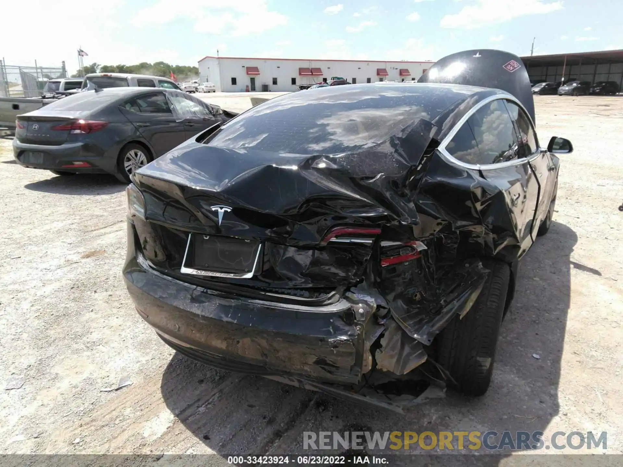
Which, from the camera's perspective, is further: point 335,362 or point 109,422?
point 109,422

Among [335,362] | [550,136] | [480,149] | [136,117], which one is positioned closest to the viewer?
[335,362]

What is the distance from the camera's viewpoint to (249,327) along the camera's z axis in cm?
196

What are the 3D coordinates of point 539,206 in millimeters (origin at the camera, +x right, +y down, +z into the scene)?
(1807, -217, 3457)

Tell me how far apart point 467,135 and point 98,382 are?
2717 mm

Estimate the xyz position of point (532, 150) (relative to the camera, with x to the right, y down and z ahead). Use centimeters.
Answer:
(188, -70, 371)

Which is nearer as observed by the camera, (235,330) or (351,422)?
(235,330)

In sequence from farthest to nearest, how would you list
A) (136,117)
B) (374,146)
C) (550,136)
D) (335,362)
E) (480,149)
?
(550,136), (136,117), (480,149), (374,146), (335,362)

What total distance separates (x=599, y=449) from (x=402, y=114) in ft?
6.79

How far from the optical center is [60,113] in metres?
6.93

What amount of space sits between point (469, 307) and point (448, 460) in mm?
765

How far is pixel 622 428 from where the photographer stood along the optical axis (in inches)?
90.8

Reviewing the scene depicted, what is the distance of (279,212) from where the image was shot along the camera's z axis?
1.96 metres

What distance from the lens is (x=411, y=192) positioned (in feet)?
6.83

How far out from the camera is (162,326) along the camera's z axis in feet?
7.54

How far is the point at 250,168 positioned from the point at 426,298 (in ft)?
3.52

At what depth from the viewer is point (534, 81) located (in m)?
48.4

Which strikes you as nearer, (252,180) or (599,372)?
(252,180)

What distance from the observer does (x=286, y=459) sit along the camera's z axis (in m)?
2.14

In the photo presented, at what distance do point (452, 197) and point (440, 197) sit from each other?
0.08m

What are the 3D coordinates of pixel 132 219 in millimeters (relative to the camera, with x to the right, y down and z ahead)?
(-1024, -81, 2504)

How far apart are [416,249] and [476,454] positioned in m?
1.08

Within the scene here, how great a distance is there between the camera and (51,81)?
17344 mm
